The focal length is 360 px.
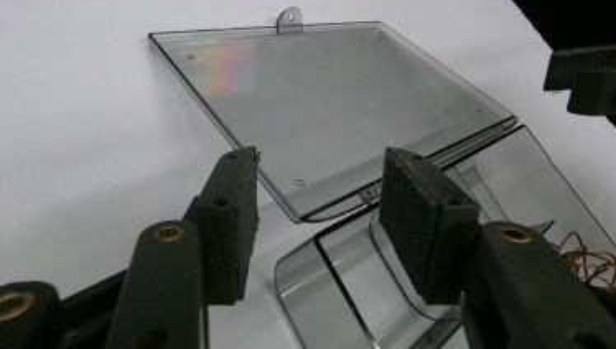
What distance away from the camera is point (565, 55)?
0.705 ft

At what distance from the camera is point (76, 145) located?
13.5 centimetres

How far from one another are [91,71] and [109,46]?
0.69 inches

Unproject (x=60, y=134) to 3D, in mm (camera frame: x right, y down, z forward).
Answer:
(-96, -16, 134)

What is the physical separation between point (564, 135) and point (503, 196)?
0.185 m

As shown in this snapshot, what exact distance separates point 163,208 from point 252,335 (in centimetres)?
6.1

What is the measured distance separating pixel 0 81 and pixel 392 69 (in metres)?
0.207

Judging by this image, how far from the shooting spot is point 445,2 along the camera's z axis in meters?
0.381

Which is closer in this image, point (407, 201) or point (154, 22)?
point (407, 201)

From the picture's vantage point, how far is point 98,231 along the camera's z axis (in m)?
0.125

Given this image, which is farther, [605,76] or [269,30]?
[269,30]

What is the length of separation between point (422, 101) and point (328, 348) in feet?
0.499

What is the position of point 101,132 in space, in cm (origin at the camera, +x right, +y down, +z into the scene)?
(-8.5, -1.7, 14.2)

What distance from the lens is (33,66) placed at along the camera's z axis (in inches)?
5.52

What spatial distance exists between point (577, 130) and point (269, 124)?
38.4 centimetres

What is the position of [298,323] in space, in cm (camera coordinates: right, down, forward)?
(-0.4, 5.9, 13.9)

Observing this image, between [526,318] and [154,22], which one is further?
[154,22]

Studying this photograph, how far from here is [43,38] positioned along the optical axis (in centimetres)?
14.8

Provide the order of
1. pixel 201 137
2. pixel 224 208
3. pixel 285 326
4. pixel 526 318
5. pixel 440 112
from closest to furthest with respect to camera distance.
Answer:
pixel 526 318 → pixel 224 208 → pixel 285 326 → pixel 201 137 → pixel 440 112

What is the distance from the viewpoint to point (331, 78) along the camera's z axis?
0.681 ft

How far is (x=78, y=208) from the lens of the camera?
0.126 meters

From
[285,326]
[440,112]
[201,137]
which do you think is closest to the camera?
[285,326]

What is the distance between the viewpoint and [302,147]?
0.153 meters
